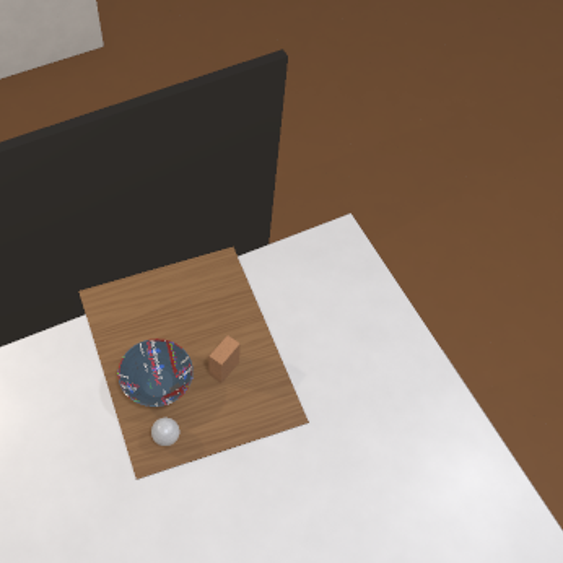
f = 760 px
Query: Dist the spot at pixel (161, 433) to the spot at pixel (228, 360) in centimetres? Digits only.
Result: 14.1
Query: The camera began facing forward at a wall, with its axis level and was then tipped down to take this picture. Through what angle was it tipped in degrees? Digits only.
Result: 57
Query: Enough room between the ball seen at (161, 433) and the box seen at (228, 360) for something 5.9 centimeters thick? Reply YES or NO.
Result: YES
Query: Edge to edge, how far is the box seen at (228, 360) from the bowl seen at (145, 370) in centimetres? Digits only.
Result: 2.4
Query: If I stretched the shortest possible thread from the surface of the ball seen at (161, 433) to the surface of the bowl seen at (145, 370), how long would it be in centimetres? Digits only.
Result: 1.7
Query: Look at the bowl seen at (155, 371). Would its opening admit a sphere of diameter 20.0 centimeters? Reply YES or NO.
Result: NO
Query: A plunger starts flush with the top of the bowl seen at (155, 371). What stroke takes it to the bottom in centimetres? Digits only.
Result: 3.6
